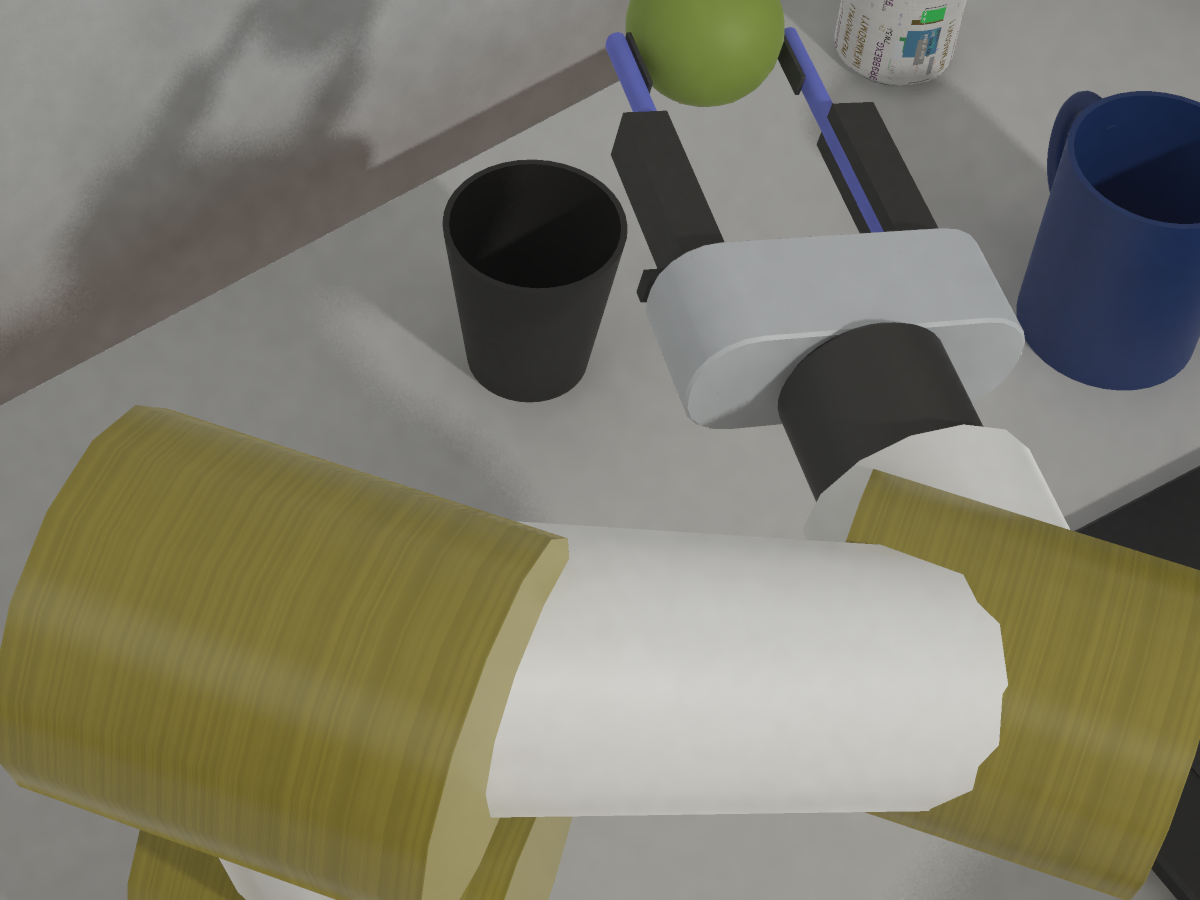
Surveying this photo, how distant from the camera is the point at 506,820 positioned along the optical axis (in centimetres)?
67.0

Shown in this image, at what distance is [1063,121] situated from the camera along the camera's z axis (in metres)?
1.107

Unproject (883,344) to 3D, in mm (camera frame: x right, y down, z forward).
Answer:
(93, -35, 735)

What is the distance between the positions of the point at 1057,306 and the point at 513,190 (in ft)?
0.876

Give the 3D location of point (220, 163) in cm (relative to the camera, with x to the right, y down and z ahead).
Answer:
(-19.1, -14.4, 112.3)

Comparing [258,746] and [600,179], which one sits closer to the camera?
[258,746]

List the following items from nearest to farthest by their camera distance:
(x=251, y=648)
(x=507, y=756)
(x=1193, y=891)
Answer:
(x=251, y=648)
(x=507, y=756)
(x=1193, y=891)

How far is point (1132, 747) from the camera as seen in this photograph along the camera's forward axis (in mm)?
638

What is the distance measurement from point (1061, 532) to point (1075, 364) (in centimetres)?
42.6

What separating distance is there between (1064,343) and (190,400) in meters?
0.420

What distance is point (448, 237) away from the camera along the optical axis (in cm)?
100.5

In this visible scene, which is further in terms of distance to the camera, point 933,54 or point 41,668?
point 933,54

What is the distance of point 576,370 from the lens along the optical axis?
3.476 ft

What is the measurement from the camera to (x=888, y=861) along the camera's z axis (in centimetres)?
92.5

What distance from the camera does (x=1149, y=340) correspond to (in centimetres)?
106.6

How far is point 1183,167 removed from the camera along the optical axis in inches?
42.76

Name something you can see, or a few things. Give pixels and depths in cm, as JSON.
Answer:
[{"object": "cup", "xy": [532, 249], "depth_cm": 107.2}]

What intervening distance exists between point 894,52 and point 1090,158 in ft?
0.512
